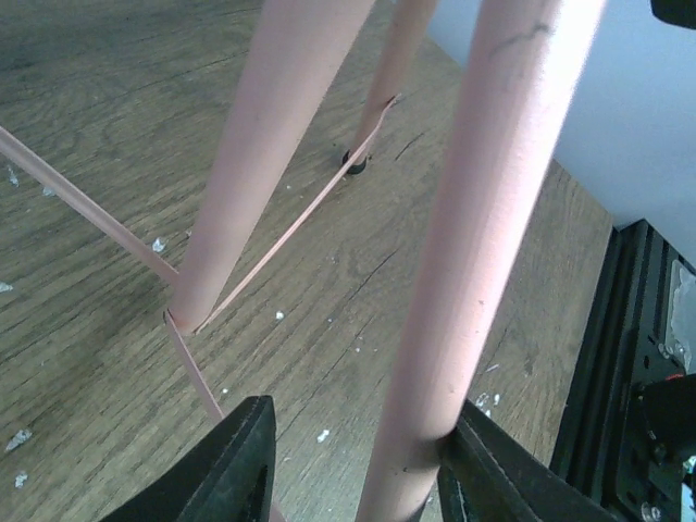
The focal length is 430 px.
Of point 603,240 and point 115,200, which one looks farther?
point 603,240

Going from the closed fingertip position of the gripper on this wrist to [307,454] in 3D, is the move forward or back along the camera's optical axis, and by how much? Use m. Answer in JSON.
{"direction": "forward", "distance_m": 0.148}

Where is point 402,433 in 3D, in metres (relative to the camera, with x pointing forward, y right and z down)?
(0.074, 0.009, 0.029)

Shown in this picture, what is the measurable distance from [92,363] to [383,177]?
0.264 meters

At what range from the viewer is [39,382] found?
202mm

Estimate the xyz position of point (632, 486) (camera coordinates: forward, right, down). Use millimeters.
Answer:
(331, 220, 174)

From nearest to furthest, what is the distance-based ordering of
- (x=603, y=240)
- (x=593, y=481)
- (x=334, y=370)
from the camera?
(x=334, y=370)
(x=593, y=481)
(x=603, y=240)

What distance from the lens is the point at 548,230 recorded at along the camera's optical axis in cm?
46.6

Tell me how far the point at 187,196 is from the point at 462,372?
0.259 metres

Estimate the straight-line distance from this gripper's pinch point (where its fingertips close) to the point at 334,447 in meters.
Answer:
0.173

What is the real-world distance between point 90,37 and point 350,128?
21.1 centimetres

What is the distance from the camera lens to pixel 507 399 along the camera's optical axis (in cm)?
32.9

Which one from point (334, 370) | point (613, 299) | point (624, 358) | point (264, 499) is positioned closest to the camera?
point (264, 499)

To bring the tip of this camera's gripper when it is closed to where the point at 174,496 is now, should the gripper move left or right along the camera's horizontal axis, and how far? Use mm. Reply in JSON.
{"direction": "left", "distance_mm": 24}

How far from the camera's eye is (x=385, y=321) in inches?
12.20

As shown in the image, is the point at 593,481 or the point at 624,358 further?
the point at 624,358

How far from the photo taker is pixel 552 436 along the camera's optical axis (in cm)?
33.4

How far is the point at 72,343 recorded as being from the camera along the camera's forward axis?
8.48 inches

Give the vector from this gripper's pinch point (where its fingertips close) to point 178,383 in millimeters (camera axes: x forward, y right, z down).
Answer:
(135, -95, 30)

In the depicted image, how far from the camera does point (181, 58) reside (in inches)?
13.27

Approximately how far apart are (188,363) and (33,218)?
4.70 inches

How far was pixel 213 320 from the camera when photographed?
253 mm

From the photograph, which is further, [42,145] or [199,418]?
[42,145]

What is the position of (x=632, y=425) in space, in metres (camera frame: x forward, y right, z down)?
(0.365, 0.242, 0.139)

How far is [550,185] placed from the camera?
0.514 m

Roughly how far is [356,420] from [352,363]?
0.036 m

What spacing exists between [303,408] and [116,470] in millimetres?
100
